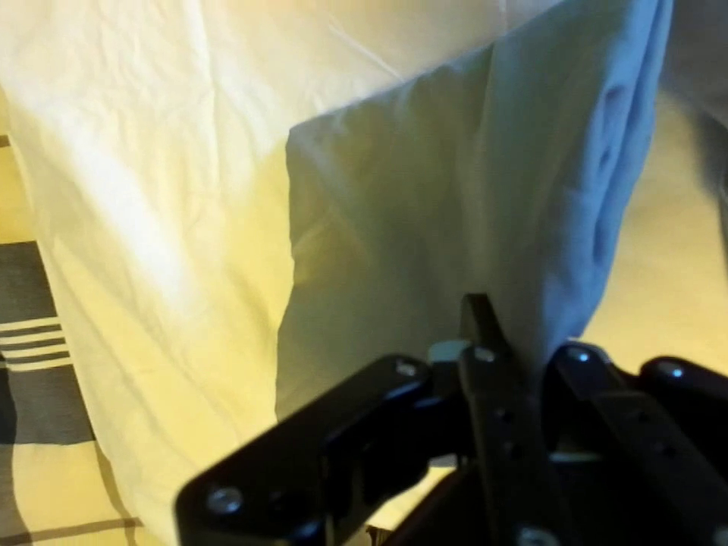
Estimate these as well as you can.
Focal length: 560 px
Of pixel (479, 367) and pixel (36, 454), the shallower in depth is pixel (479, 367).
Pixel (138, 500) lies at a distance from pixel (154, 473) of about 4 centimetres.
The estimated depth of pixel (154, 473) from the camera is 40 centimetres.
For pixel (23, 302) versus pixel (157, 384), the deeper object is pixel (23, 302).
